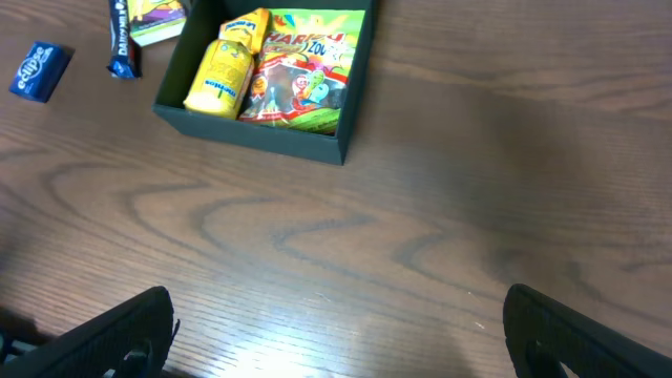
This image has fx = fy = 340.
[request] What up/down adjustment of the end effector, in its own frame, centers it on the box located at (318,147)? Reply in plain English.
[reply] It's 3.7 cm down in the gripper's frame.
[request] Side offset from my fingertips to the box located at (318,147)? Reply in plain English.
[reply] It comes to 1.6 cm left.
